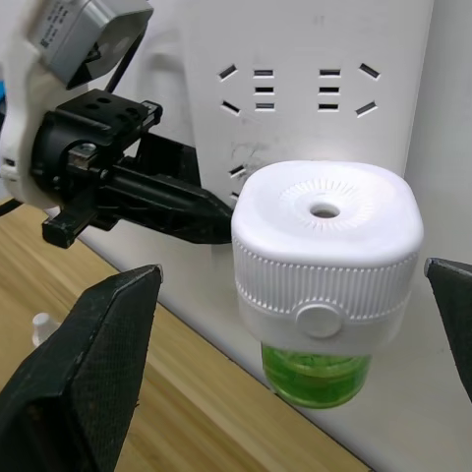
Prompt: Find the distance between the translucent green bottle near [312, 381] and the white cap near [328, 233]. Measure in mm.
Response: ~60 millimetres

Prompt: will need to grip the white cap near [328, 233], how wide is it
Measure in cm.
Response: ~4.8 centimetres

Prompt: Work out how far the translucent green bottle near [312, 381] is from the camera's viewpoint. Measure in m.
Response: ~0.133 metres

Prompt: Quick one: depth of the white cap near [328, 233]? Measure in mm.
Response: ~101 millimetres

